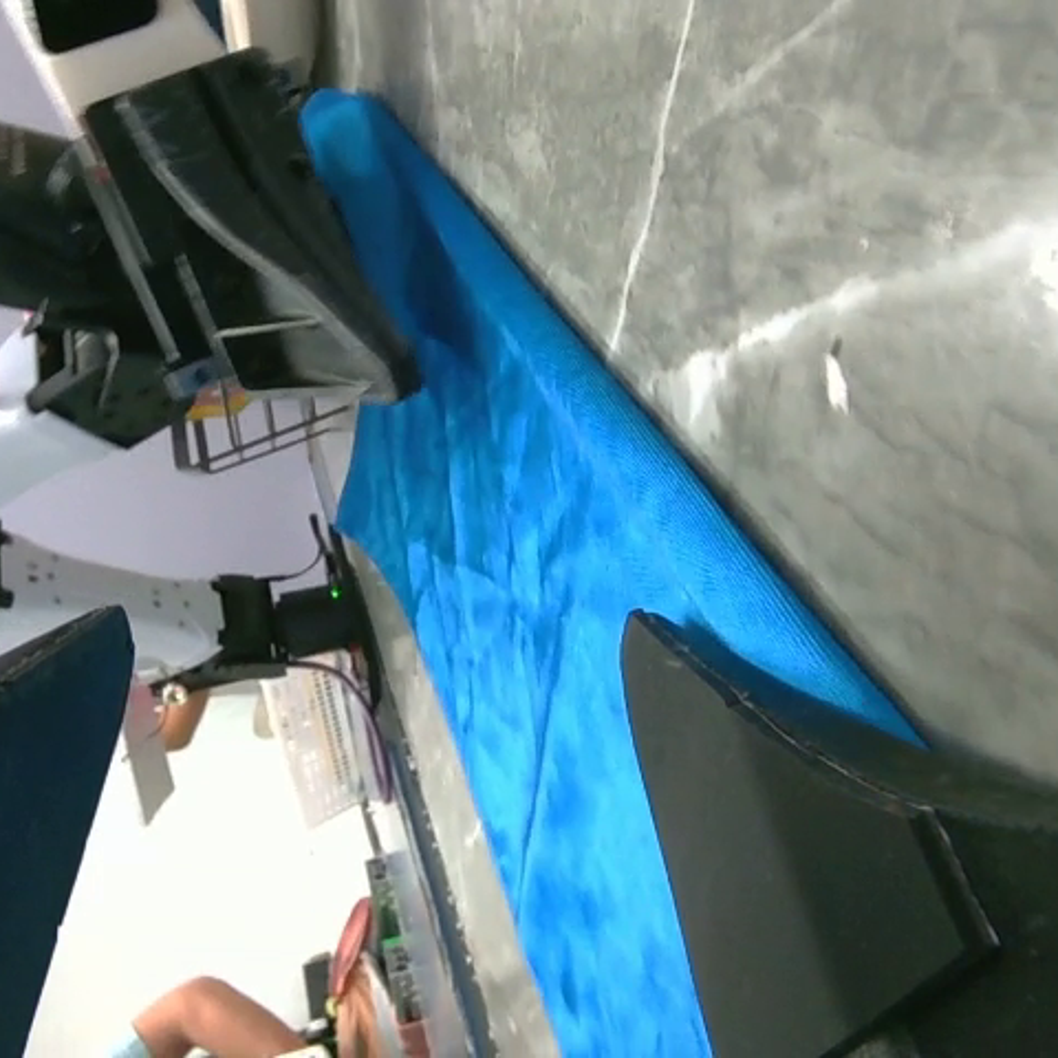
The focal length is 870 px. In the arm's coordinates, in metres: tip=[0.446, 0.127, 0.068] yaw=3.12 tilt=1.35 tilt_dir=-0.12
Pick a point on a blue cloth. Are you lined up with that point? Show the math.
Blue cloth: pixel (525, 512)
Where the gripper would land if lowered vertically: (634, 585)
Error right in the image ≈ -0.054 m
Error up in the image ≈ -0.034 m, ignoring height (the point only appears above the landing spot because of the viewpoint)
Image right, in the arm's axes = (cos(yaw), sin(yaw)) = (cos(3.12), sin(3.12)) = (-1.000, 0.022)
Image up, in the arm's axes = (-sin(yaw), cos(yaw)) = (-0.022, -1.000)
Move = error right * image right + error up * image up = -0.054 * (-1.000, 0.022) + (-0.034) * (-0.022, -1.000) = (0.055, 0.033) m
Goal = tip + move = (0.446, 0.127) + (0.055, 0.033) = (0.501, 0.160) m
Length of the move = sqrt(0.055^2 + 0.033^2) = 0.064 m
Lined up (within 0.02 m)? 0.064 >= 0.02, so no
